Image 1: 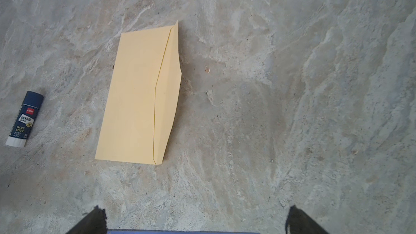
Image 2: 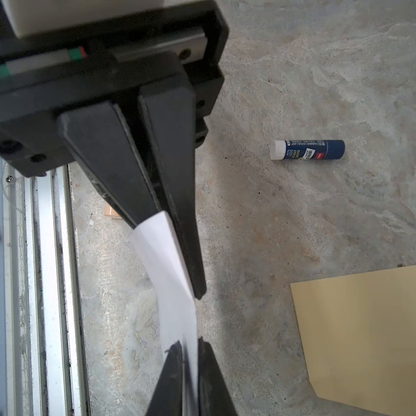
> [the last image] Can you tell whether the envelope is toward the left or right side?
right
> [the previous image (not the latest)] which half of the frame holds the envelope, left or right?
left
